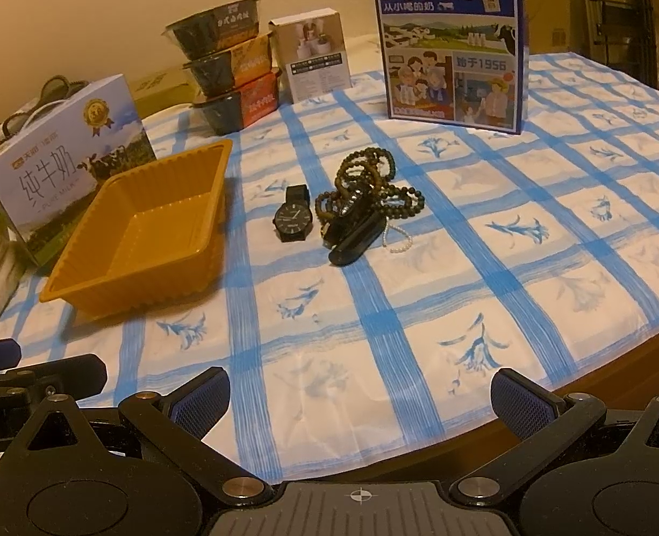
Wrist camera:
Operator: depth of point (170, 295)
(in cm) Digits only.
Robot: 38.5
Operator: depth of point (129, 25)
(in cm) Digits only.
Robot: 104.7
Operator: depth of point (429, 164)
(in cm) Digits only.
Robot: 49.7
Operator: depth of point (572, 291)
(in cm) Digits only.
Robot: 29.8
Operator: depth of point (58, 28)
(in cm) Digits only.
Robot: 96.3
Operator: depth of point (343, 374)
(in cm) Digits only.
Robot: 28.8
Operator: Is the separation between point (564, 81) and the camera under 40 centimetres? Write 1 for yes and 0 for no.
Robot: 0
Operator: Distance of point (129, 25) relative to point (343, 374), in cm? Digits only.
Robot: 135.9
